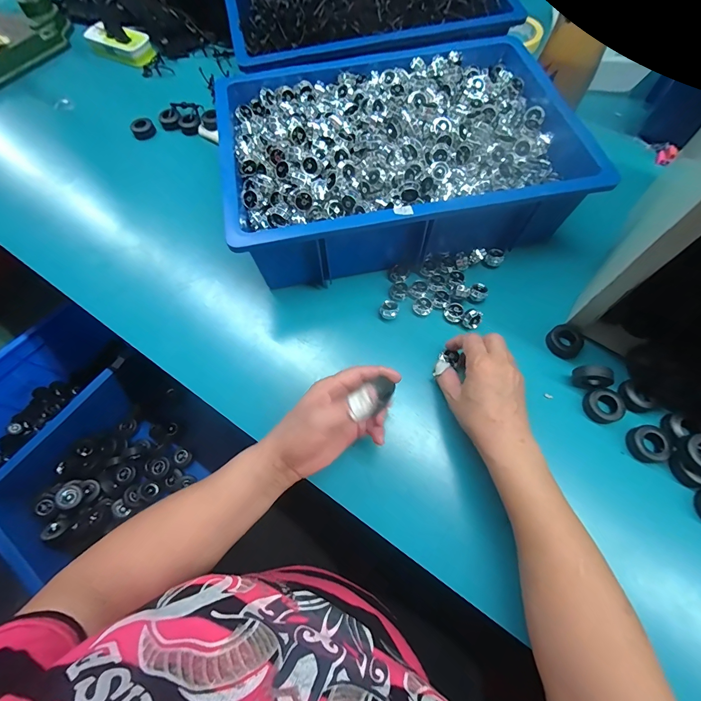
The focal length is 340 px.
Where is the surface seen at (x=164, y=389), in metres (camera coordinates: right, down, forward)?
(-0.366, 0.077, 0.672)

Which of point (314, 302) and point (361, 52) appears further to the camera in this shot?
point (361, 52)

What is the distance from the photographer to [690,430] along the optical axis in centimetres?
37.1

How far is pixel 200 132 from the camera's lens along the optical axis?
24.65 inches

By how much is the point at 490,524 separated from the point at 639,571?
0.156 meters

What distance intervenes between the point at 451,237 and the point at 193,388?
1.226 ft

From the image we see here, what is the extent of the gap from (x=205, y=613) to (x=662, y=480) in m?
0.461

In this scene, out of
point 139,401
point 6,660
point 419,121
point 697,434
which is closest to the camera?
point 6,660

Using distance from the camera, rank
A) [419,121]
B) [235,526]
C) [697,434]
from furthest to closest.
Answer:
[419,121], [697,434], [235,526]

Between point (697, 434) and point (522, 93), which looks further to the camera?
point (522, 93)

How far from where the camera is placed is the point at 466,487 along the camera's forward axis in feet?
1.163

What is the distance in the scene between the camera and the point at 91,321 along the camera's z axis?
1.055 meters

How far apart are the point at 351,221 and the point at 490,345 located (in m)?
0.203

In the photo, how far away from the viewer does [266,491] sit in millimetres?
310

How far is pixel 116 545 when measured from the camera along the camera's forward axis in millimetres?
299

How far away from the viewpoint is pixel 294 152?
0.413 metres

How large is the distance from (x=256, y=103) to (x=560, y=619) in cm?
69.0

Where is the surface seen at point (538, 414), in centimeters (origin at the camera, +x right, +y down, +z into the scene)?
(23.0, 7.8, 41.7)

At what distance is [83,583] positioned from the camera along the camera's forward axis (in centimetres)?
27.8

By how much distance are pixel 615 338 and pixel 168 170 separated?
74.6 cm

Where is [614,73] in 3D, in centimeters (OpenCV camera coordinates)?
(49.3, -51.7, 63.8)

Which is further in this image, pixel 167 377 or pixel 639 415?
pixel 167 377

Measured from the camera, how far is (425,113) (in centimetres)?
44.9
